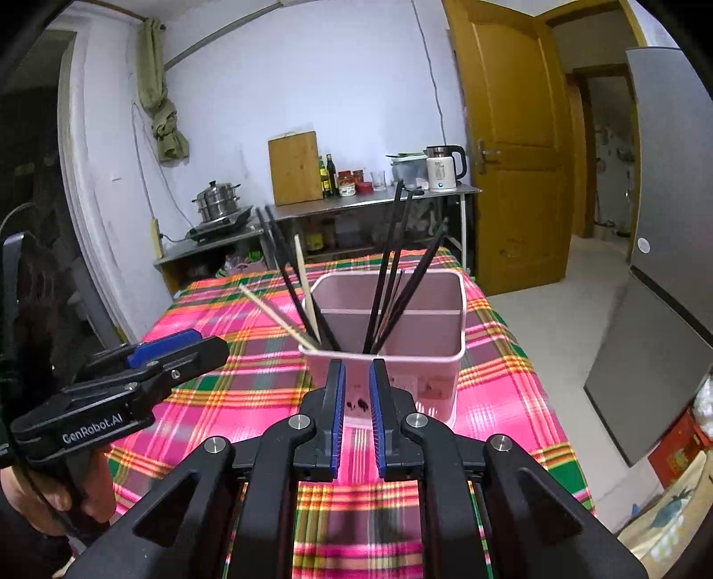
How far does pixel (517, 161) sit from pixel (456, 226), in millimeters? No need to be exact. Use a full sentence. A straight line from pixel (456, 226) to pixel (517, 161) would be 567 millimetres long.
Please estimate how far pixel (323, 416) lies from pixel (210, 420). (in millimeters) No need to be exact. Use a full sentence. The distance separating pixel (323, 416) and pixel (210, 420) is roughly 314 millimetres.
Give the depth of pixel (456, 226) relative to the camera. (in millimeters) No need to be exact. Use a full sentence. Pixel (456, 226) is at a depth of 1523 millimetres.
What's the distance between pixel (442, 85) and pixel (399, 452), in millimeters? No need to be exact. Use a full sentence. A string stretched from pixel (442, 85) to pixel (399, 452) would measure 1943 millimetres.
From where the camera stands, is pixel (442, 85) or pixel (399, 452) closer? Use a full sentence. Of the two, pixel (442, 85) and pixel (399, 452), the one nearest the camera is pixel (399, 452).
